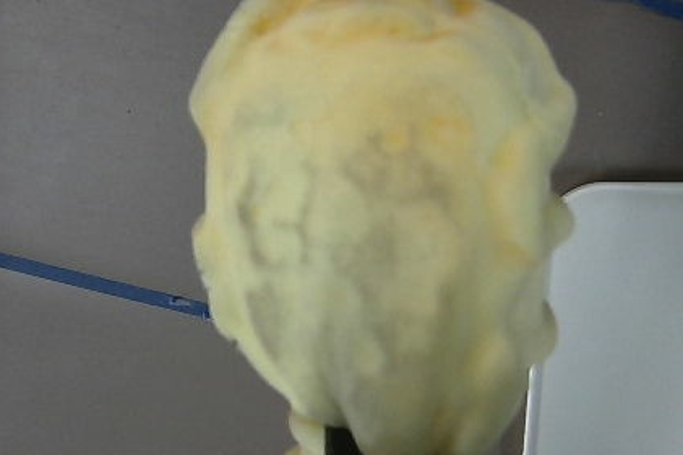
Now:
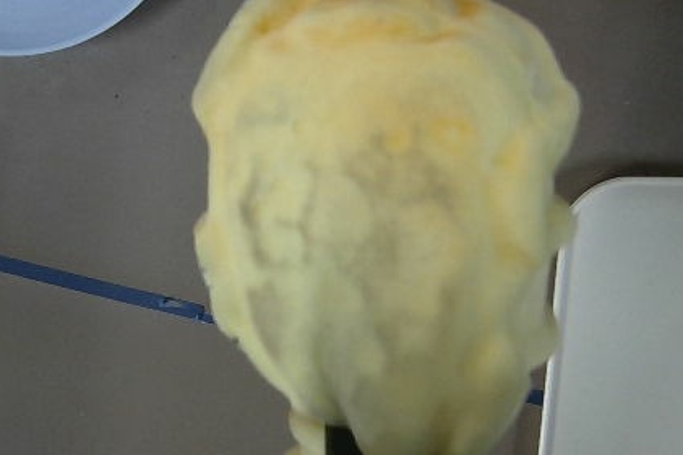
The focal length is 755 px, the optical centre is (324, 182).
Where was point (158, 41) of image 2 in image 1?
[166, 60]
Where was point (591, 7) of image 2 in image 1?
[564, 26]
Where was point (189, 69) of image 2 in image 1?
[194, 85]
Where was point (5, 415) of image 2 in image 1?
[27, 407]
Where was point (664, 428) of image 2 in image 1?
[643, 419]
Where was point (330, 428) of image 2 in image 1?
on the gripper
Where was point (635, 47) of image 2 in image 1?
[606, 63]
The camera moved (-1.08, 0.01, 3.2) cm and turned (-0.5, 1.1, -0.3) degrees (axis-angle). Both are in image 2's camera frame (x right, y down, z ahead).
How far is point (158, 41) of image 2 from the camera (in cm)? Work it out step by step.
Match in image 1: (166, 60)
Lens distortion: small
With the camera's turn undone = (166, 60) rotated by (0.5, -1.1, 0.3) degrees = (151, 52)
Shift in y = 52 - 41 = 11 px
Pixels from centre = 52 - 182 = -130 px
Depth = (focal length * move down - pixels from centre * move ahead) / shift = (755 * 0.01 - (-130) * 3.2) / 11 = (7.55 - (-416)) / 11 = 423.55 / 11 = 38.5 cm
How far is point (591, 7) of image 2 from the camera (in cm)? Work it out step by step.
Match in image 1: (564, 26)
Lens distortion: small
With the camera's turn undone = (564, 26) rotated by (0.5, -1.1, 0.3) degrees = (549, 21)
Shift in x = 549 - 591 = -42 px
Pixels from centre = 549 - 324 = 225 px
Depth = (focal length * move right - pixels from centre * move ahead) / shift = (755 * (-1.08) - 225 * 3.2) / (-42) = (-815.4 - 720) / (-42) = -1535.4 / (-42) = 36.6 cm
